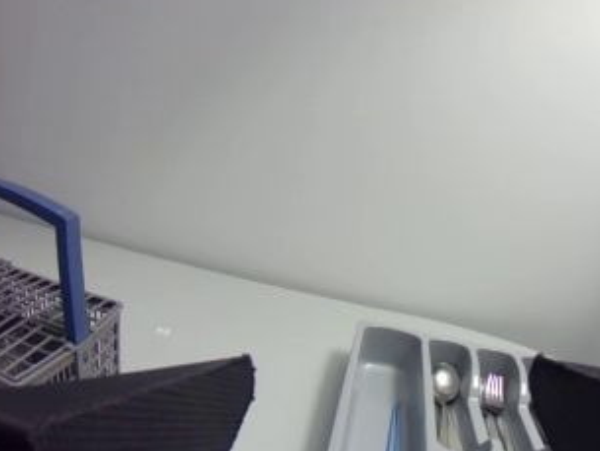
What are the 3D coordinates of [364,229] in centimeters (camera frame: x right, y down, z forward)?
(11.4, 0.7, 78.5)

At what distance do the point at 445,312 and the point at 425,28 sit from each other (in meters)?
0.517

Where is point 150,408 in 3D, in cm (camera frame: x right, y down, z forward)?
(-2.7, 3.0, 6.9)

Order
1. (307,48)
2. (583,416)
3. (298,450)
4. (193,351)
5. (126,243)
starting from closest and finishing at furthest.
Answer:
(583,416)
(298,450)
(193,351)
(307,48)
(126,243)

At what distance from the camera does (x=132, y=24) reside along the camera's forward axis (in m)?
0.783

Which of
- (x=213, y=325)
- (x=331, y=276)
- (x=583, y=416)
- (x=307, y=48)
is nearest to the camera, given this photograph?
(x=583, y=416)

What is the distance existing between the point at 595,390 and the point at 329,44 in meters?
0.747

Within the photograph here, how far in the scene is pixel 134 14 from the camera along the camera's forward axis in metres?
0.778

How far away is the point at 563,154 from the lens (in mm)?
692

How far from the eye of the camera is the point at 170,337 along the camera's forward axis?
560 mm

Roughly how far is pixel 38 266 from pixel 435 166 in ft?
2.347

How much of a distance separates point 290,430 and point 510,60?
673mm

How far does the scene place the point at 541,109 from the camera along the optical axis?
68.4 centimetres

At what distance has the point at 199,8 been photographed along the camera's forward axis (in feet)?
2.478

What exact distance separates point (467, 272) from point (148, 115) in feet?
2.200

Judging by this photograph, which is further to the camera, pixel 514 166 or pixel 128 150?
pixel 128 150

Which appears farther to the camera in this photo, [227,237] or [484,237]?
[227,237]

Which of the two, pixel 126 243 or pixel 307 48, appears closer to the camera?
pixel 307 48

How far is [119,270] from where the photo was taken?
74.6cm

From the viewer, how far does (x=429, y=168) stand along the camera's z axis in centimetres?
74.3

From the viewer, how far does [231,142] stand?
79.6 cm

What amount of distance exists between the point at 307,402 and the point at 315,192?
407mm

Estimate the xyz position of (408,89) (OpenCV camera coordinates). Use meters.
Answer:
(0.177, -0.234, 0.723)
